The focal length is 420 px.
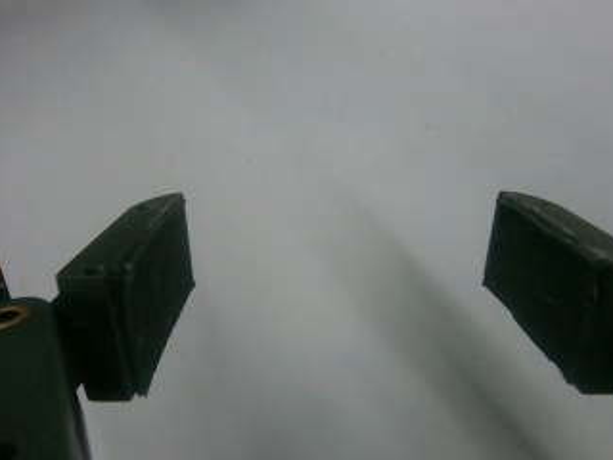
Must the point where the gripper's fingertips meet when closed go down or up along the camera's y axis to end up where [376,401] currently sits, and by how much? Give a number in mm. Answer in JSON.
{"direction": "down", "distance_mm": 48}

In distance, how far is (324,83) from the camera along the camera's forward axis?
0.645ft

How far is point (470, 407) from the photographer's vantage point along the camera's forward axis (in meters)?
0.123

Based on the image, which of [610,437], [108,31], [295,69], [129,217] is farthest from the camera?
[108,31]

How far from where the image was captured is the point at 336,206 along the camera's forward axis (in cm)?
16.6

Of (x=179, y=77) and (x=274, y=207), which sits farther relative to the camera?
(x=179, y=77)

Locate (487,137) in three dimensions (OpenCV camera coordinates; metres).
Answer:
(0.070, -0.036, 0.160)

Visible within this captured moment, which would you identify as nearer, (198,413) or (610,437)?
(610,437)

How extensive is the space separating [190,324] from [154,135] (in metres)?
0.105

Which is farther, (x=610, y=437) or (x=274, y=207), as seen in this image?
(x=274, y=207)

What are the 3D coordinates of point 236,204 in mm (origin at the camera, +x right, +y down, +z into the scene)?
(-30, -11, 181)

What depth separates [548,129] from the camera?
0.155 m

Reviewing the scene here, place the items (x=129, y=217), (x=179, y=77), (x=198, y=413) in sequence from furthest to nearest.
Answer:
(x=179, y=77), (x=198, y=413), (x=129, y=217)

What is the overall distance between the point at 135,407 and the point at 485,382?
122mm

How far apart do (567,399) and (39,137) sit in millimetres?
279

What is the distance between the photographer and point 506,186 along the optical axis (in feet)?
0.491

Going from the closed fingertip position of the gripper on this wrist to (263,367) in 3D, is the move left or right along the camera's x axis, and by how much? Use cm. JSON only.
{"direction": "left", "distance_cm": 2.5}

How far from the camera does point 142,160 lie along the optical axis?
0.208m

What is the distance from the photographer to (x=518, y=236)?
3.48 inches

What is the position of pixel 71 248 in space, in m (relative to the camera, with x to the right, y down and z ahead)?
(-0.110, 0.009, 0.196)

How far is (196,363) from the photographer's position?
0.506 ft

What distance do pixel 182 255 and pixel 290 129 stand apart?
107 millimetres

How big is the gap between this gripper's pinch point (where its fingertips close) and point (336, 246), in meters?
0.046

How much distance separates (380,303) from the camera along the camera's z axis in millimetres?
144

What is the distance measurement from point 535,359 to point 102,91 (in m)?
0.252

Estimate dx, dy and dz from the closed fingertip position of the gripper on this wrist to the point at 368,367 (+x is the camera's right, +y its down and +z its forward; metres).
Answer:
(0.011, 0.038, 0.024)

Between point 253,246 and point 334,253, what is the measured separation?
0.111ft
